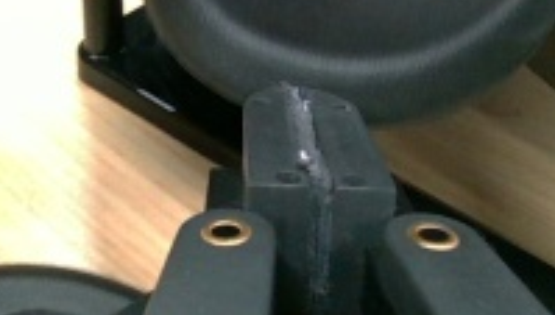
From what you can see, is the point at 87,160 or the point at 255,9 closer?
the point at 255,9

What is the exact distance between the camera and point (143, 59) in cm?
25.2

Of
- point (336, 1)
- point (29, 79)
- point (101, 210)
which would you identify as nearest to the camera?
point (336, 1)

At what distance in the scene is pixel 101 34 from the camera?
0.244 metres

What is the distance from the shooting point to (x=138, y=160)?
230 millimetres

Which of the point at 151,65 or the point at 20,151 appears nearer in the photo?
the point at 20,151

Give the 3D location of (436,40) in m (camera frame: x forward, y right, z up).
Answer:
(0.131, 0.034, 0.025)

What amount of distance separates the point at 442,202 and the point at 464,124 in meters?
0.053

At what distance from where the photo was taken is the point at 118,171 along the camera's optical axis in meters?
0.225

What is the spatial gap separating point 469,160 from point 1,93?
0.644 ft

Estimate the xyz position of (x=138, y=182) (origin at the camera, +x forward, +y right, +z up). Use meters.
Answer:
(0.223, -0.052, -0.009)

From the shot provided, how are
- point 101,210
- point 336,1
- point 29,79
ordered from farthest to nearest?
point 29,79 → point 101,210 → point 336,1

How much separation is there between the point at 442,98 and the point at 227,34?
1.93 inches

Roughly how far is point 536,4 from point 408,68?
28 mm

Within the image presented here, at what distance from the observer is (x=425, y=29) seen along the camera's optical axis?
0.435 feet

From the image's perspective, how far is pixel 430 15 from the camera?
13.3 centimetres

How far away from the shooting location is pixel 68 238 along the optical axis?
20.2 centimetres

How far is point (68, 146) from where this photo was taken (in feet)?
0.751

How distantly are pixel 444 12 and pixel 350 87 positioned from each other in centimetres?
2.9

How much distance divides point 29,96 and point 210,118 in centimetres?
7.7

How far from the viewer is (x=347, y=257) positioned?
7.9cm

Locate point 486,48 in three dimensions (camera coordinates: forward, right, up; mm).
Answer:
(127, 43, 23)

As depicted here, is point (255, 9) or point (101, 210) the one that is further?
point (101, 210)
